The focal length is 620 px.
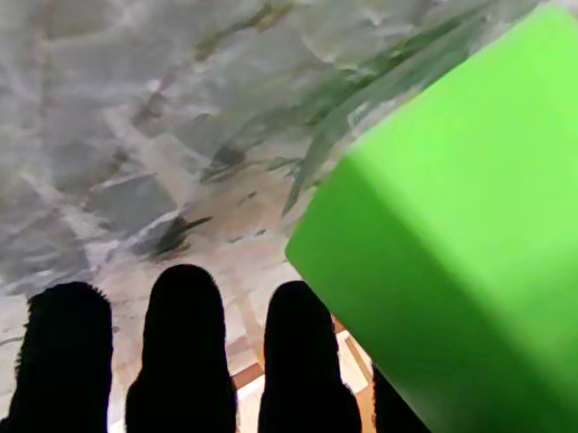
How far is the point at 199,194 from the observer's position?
0.134 metres

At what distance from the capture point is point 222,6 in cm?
7.8

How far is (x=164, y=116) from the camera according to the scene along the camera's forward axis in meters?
0.097

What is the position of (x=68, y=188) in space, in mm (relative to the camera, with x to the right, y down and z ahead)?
(-36, -5, 104)

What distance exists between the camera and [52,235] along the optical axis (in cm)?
11.7

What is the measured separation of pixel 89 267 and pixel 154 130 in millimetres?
53

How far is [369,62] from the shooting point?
115 millimetres

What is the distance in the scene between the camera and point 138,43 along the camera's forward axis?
0.077 meters

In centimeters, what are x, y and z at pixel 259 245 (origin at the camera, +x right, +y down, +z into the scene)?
(-0.9, 0.9, 19.9)

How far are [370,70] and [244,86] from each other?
30 millimetres

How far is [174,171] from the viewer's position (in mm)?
118

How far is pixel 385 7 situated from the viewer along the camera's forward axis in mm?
97

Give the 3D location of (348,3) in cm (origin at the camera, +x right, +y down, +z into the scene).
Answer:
(0.9, -3.3, 9.2)

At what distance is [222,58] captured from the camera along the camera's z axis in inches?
3.53
